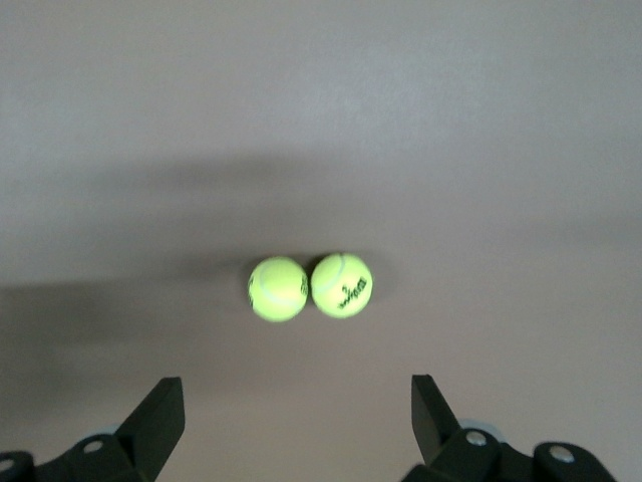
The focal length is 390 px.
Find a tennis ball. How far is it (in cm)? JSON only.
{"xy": [342, 278], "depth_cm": 40.6}
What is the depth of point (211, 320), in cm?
47.7
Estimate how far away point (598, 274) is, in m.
0.482
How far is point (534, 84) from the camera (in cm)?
41.9
